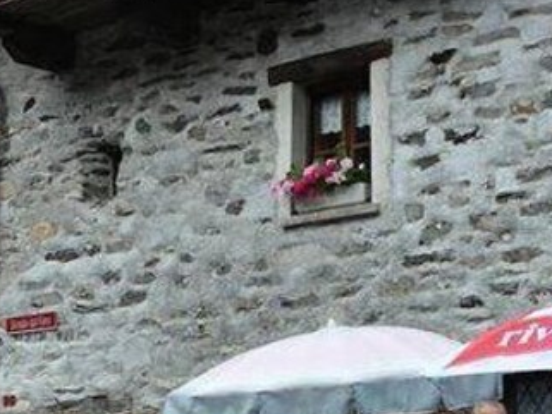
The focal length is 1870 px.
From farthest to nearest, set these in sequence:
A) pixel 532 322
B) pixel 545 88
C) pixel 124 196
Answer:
pixel 124 196 → pixel 545 88 → pixel 532 322

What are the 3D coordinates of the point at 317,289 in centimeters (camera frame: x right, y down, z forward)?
(31, 61, 1396)

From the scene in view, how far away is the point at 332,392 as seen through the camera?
1123cm

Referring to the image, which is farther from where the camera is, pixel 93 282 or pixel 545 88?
pixel 93 282

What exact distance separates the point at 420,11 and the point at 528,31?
3.21ft

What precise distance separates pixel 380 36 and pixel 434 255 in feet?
5.68

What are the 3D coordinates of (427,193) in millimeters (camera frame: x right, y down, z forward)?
(1073, -98, 13381)

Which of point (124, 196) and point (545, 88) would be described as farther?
point (124, 196)

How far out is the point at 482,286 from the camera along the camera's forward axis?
12963mm

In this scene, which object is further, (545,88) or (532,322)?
(545,88)

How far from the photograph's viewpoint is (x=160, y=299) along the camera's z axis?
599 inches

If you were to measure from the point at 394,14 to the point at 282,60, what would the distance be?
3.65 feet

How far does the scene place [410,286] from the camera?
1337 centimetres

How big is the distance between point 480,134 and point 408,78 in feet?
2.67

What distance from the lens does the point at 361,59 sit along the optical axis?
1395cm

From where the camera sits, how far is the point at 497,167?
1300 cm

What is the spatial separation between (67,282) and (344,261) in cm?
332

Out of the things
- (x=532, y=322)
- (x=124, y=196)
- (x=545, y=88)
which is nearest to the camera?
(x=532, y=322)

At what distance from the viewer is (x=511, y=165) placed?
509 inches

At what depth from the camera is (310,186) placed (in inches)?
555

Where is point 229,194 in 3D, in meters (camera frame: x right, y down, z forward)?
(-0.37, -0.10, 14.79)

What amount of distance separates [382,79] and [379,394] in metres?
3.42

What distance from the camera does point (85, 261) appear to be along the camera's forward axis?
16.0 metres
